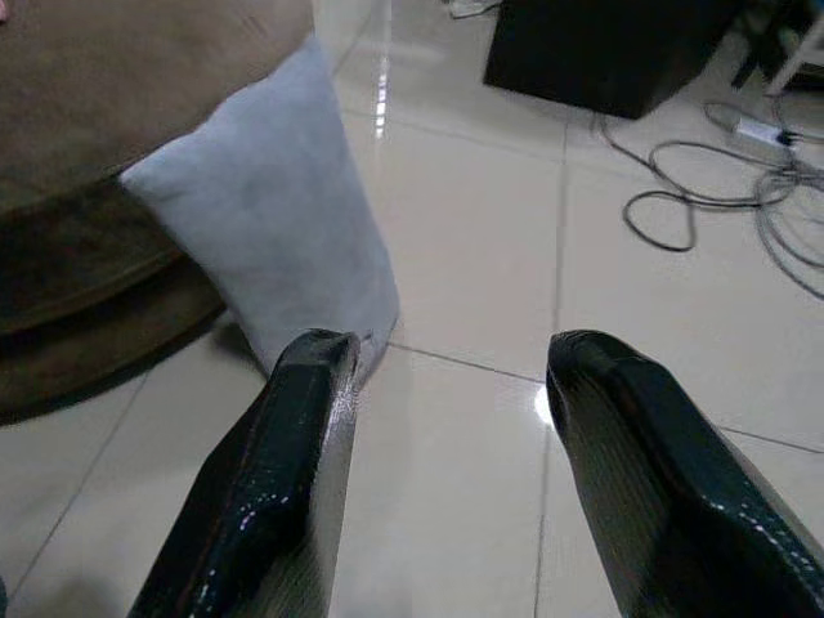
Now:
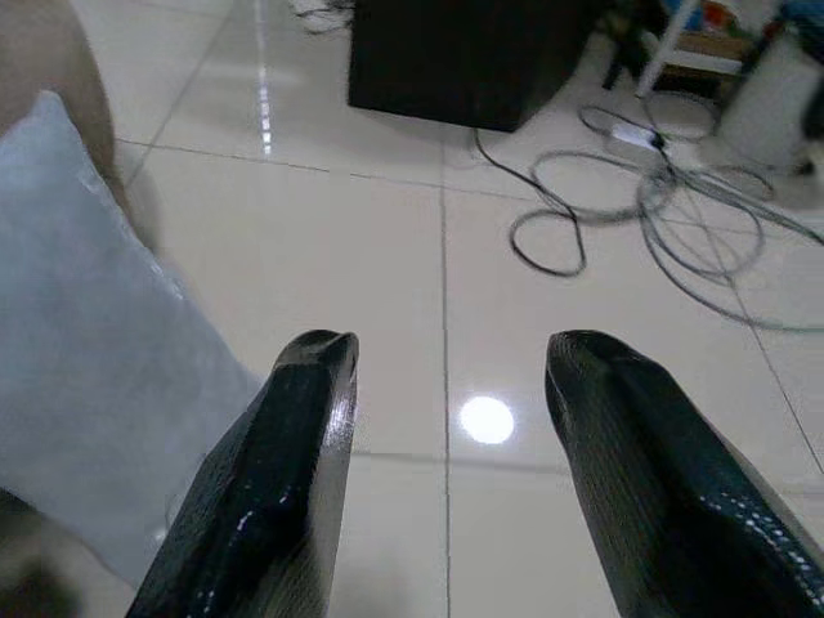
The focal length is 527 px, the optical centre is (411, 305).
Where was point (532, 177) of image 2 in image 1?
[650, 161]
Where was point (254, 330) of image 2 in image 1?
[393, 260]
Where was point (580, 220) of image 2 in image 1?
[694, 204]
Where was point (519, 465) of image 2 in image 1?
hidden
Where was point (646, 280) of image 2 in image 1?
[755, 264]
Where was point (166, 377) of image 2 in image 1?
[353, 263]
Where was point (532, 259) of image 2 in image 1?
[643, 233]
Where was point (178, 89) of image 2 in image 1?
[338, 59]
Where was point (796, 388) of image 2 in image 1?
out of view
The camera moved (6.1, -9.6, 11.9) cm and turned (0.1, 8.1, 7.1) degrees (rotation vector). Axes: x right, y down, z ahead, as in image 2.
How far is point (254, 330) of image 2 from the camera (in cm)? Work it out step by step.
Same point in image 1: (393, 260)
Lens distortion: small
Corrected for the turn = (393, 260) rotated by (-0.1, -8.1, -7.1) degrees = (312, 268)
Shift in y = 268 - 330 = -62 px
Pixels from centre = 268 - 305 = -37 px
Depth = (focal length × move down - pixels from centre × move ahead) / shift = (527 × (-9.6) - (-37) × 11.9) / (-62) = (-5059.2 - (-440.3)) / (-62) = -4618.9 / (-62) = 74.5 cm
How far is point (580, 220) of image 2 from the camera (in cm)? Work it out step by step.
Same point in image 1: (694, 204)
Lens distortion: small
Corrected for the turn = (694, 204) rotated by (-0.1, -8.1, -7.1) degrees = (591, 183)
Shift in y = 183 - 220 = -37 px
Pixels from centre = 183 - 305 = -122 px
Depth = (focal length × move down - pixels from centre × move ahead) / shift = (527 × (-9.6) - (-122) × 11.9) / (-37) = (-5059.2 - (-1451.8)) / (-37) = -3607.4 / (-37) = 97.5 cm
